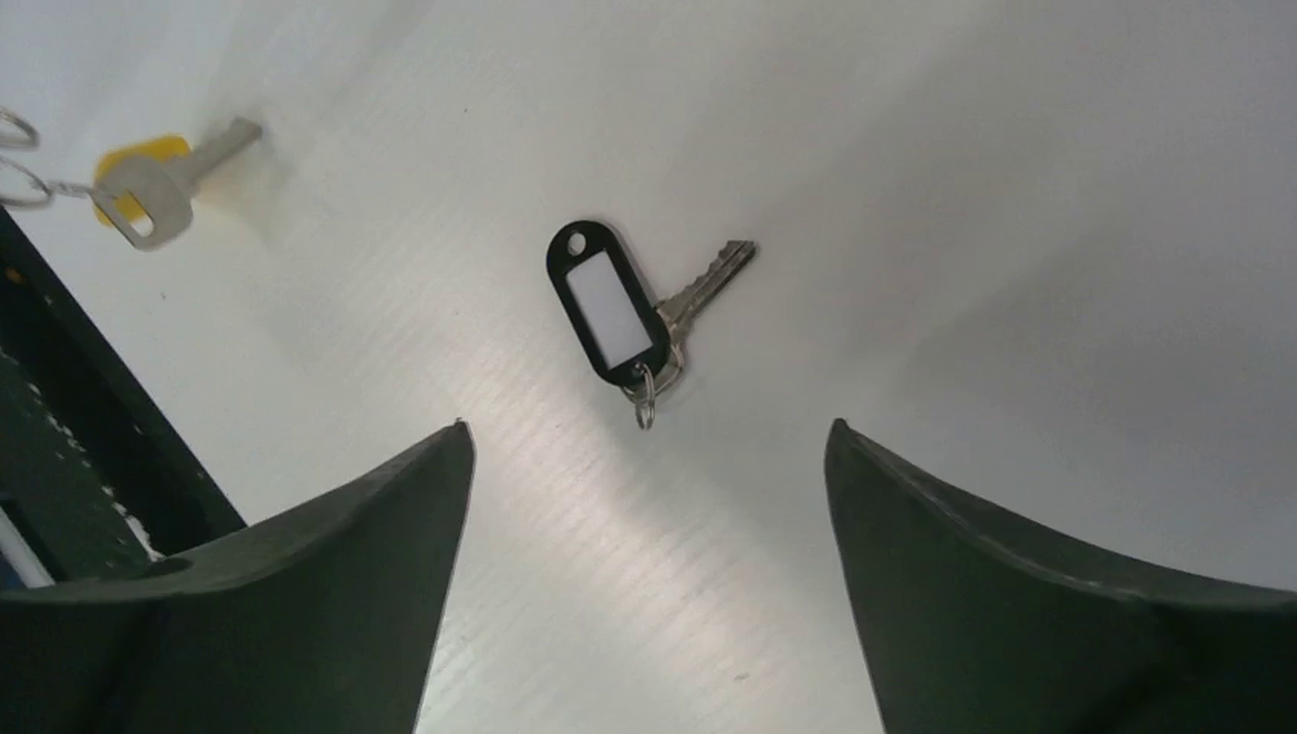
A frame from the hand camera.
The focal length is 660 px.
**If this image were projected onto a thin screen and watched from behind the screen, would the black-tagged key at column 623, row 335 appear to the left or right of the yellow-tagged key at column 169, row 146?**
left

**Would the left-right distance between the black-tagged key at column 623, row 335 and the yellow-tagged key at column 169, row 146 start shrinking if the black-tagged key at column 623, row 335 rolled toward the right of the picture?**
no

